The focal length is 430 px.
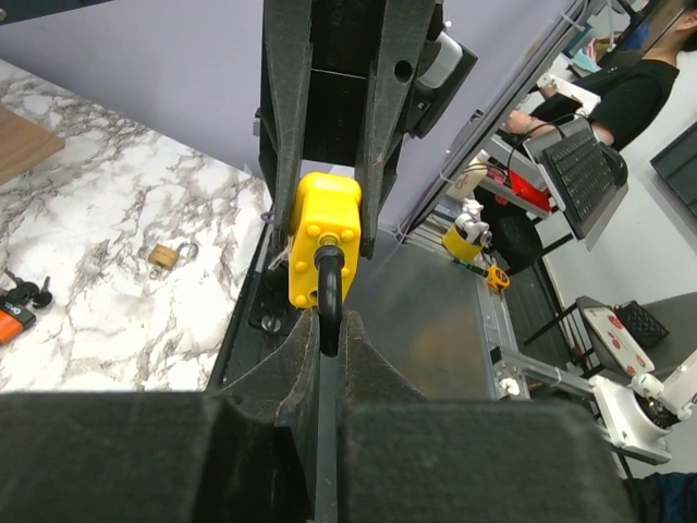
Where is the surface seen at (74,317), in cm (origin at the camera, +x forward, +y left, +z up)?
(53.7, 35.2, -6.4)

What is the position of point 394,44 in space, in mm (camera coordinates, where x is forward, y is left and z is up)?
(180, -18, 95)

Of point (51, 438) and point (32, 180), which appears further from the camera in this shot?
point (32, 180)

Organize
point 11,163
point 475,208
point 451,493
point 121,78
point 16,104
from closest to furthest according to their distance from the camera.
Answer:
1. point 451,493
2. point 11,163
3. point 16,104
4. point 121,78
5. point 475,208

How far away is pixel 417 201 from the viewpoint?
3.075 ft

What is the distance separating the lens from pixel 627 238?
2.484m

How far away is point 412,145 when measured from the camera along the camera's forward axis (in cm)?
85.6

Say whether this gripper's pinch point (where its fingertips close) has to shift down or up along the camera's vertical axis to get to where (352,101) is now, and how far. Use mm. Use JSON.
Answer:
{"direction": "up", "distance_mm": 102}

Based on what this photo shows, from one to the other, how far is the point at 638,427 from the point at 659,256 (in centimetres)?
180.7

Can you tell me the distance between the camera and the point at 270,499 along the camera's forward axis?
5.6 cm

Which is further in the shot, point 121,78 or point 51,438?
point 121,78

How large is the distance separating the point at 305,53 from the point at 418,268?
793 mm

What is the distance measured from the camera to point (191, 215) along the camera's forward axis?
29.01 inches

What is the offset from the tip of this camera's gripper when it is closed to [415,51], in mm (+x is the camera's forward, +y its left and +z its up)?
(33, -34, 111)

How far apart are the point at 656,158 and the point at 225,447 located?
305.4 cm

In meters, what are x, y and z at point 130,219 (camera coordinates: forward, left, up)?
(0.671, 0.350, 0.075)

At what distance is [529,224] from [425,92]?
1433 mm

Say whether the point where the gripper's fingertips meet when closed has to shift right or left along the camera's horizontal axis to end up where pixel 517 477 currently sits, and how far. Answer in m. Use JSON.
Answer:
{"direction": "right", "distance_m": 0.018}

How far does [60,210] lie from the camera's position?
0.622 m

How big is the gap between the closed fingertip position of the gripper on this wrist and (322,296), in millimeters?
9

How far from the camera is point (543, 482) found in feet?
0.096

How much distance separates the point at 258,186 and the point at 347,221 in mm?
744

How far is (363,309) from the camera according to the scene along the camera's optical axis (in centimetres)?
78.8

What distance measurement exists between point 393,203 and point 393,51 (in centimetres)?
77.5

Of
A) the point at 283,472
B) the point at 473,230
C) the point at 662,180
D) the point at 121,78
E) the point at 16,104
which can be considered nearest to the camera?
the point at 283,472

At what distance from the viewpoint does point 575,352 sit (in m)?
2.457
